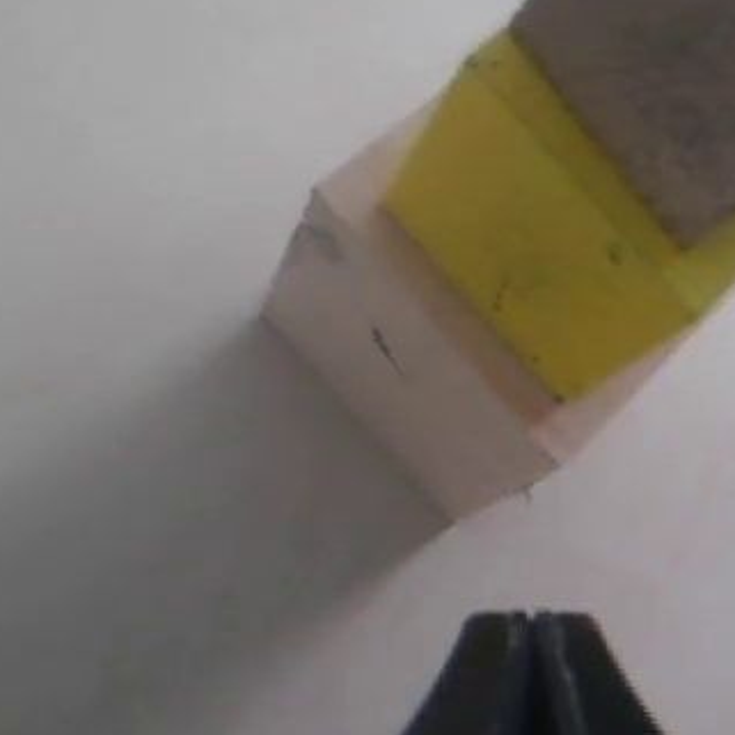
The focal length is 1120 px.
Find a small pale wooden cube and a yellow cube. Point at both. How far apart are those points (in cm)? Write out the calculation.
Small pale wooden cube: pixel (362, 301), depth ~ 26.2 cm
Yellow cube: pixel (516, 202), depth ~ 20.8 cm
Difference across the image ~ 3.9 cm
Depth difference = 26.2 - 20.8 = 5.4 cm
Distance = sqrt(difference across the image**2 + depth difference**2) = sqrt(3.9**2 + 5.4**2) = 6.7 cm
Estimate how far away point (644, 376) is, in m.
0.26
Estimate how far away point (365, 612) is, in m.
0.30
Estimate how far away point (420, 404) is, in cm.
27.6
